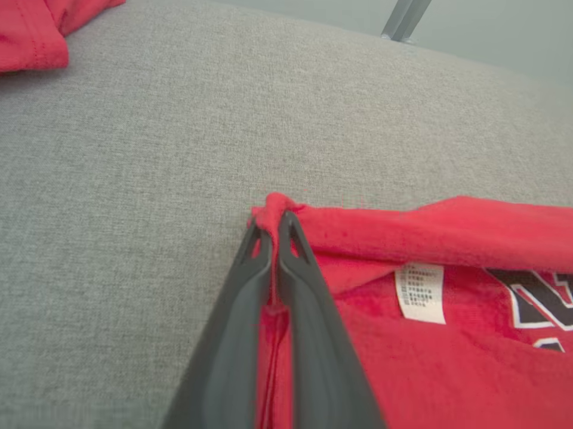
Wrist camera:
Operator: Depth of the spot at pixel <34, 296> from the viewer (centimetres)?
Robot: 11.1 cm
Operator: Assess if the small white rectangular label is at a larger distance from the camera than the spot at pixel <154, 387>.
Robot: yes
